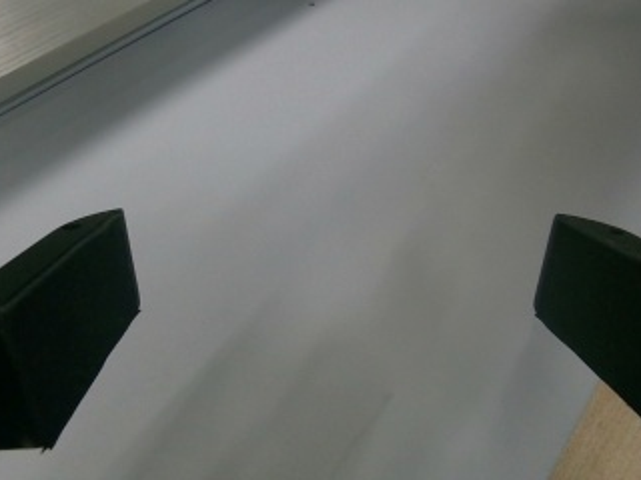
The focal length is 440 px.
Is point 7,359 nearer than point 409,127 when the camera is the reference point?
Yes

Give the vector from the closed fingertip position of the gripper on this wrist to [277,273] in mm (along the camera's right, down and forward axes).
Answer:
(-21, 9, 36)

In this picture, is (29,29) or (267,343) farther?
(29,29)

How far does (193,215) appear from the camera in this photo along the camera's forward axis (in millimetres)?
159

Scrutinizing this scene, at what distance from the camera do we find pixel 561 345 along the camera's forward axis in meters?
0.140

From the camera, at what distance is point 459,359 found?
0.135m

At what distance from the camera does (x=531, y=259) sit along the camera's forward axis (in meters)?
0.156

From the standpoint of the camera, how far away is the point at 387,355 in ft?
0.442

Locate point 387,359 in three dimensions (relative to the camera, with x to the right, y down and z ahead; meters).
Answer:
(0.020, 0.037, 0.134)

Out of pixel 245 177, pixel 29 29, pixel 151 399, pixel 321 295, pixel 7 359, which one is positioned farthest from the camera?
pixel 29 29

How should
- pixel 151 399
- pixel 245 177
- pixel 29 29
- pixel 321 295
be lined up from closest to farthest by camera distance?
pixel 151 399
pixel 321 295
pixel 245 177
pixel 29 29

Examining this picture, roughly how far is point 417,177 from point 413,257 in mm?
37

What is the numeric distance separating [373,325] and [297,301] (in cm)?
2.6

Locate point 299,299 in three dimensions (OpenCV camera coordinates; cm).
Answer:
(-0.7, 1.9, 14.3)

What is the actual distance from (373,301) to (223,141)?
92 millimetres

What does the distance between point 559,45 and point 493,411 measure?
0.635 feet

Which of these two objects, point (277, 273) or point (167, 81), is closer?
point (277, 273)

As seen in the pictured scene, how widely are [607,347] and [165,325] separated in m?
0.116

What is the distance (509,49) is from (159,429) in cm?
22.9

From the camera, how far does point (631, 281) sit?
0.238ft

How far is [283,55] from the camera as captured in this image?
21.2 centimetres

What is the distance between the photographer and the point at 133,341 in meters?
0.133

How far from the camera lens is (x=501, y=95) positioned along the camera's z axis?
20.3 cm

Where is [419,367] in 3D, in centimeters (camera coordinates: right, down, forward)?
(3.0, 3.9, 13.3)

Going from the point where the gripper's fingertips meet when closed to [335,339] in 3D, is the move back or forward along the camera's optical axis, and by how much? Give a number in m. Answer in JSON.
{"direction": "forward", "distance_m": 0.025}

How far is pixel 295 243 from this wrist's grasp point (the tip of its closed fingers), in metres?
0.046

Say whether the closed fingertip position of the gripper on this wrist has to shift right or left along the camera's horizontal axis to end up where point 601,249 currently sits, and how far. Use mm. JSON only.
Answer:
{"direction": "right", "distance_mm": 44}
